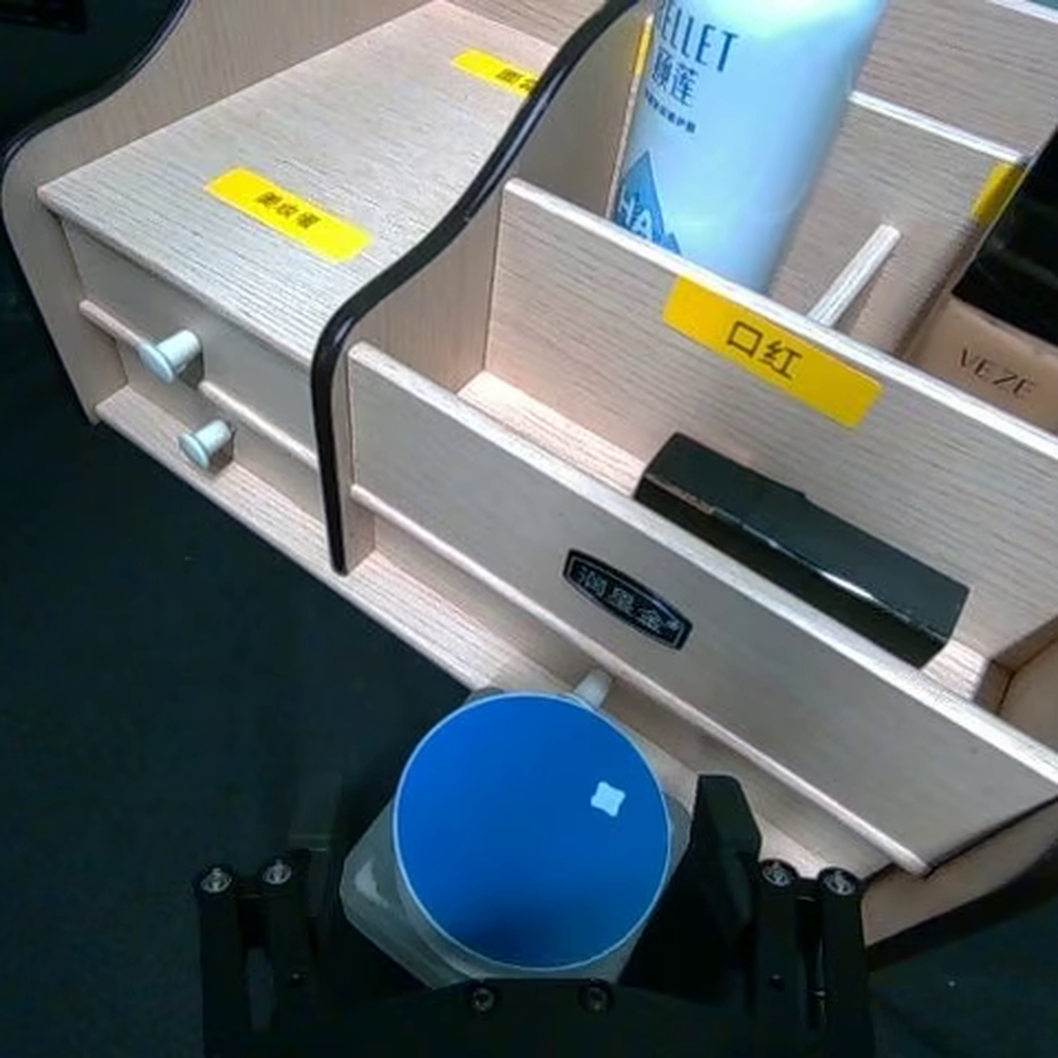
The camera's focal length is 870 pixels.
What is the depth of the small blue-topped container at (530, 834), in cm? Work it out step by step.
Physical span ≈ 5.3 cm
Edges: (400, 779), (645, 927)
Span in pixels = √((645 - 400)² + (927 - 779)²) = 286 px
Distance from the camera = focal length × physical span / span in pixels = 870 × 5.3 / 286 = 16.1 cm
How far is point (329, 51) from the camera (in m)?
0.285
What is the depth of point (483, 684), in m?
0.238
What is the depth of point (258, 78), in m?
0.269
